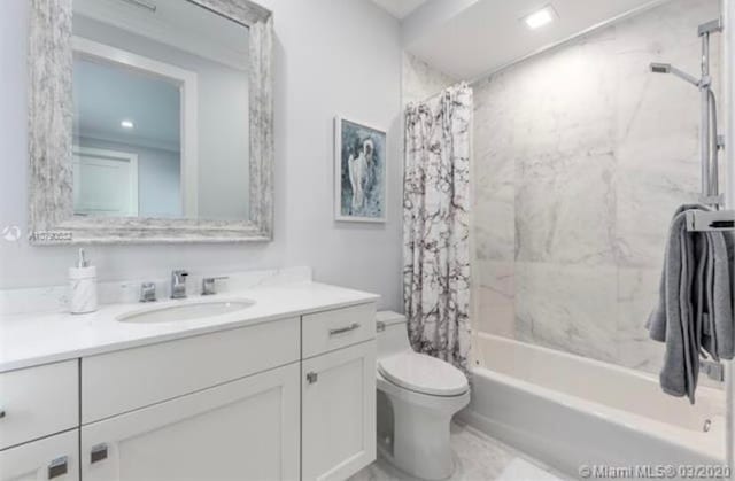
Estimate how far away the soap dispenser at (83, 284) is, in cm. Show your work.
Edge pixels: (83, 248), (82, 314)
Real span: about 20.2 cm
Span in the image = sqrt((83 - 82)^2 + (314 - 248)^2) = 66 px
Focal length: about 340 px
Distance = focal length * real span / span in the image = 340 * 20.2 / 66 = 104.1 cm
